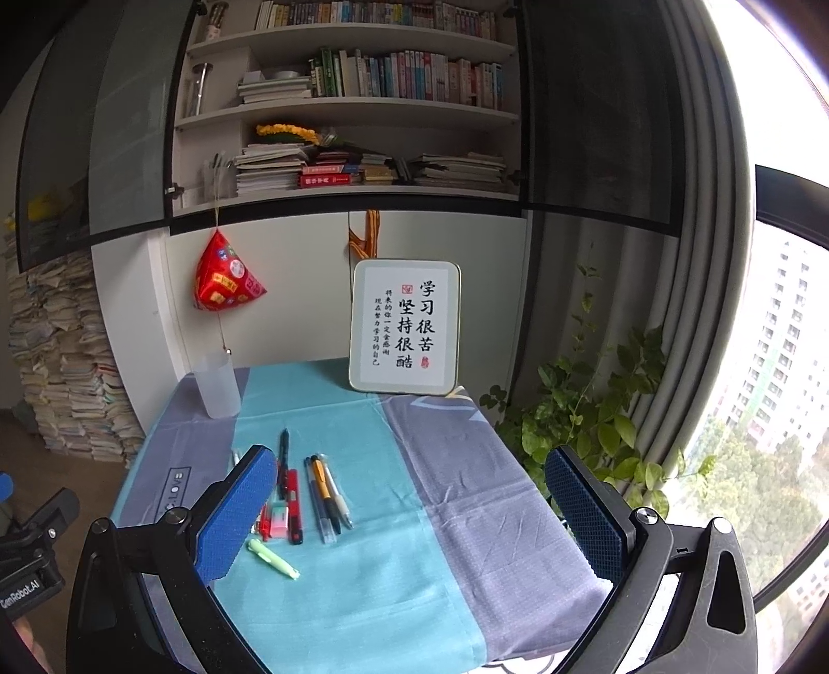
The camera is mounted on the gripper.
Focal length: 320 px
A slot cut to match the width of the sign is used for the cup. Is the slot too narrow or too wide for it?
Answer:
Too wide
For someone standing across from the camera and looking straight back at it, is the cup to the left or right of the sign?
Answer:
Right
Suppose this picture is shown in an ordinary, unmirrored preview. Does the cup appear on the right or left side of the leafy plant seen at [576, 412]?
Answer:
Left
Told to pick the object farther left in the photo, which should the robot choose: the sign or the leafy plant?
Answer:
The sign
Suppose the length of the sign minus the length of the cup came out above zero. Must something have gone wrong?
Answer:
No
